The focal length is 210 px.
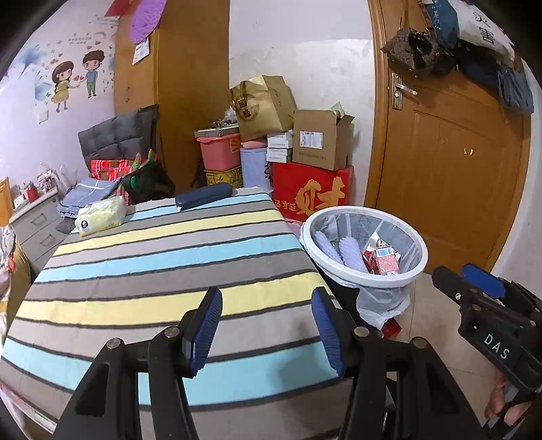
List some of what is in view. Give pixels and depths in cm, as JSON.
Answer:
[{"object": "striped tabletop", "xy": [152, 257], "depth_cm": 30.7}]

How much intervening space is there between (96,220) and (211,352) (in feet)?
1.399

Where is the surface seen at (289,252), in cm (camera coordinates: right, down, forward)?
(3.2, 2.3, 31.3)

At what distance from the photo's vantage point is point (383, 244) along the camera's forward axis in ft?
1.226

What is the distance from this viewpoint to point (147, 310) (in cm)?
21.6

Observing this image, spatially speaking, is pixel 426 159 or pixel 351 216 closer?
pixel 351 216

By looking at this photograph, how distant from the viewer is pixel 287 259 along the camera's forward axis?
29.9cm

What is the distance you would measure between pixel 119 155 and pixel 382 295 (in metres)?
1.085

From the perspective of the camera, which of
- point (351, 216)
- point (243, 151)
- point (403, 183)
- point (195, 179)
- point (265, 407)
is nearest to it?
point (265, 407)

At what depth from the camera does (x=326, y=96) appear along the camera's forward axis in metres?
0.843

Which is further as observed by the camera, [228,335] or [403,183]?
[403,183]

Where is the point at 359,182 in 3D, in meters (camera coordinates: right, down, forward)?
(0.469, -0.279, 0.974)

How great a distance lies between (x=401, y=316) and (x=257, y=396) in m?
0.840

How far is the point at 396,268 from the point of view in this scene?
0.284 meters

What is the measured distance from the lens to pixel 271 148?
96.2 centimetres

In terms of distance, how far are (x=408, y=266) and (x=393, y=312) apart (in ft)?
0.343

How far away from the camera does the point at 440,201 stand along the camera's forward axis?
2.390 ft

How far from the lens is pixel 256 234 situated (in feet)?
1.182
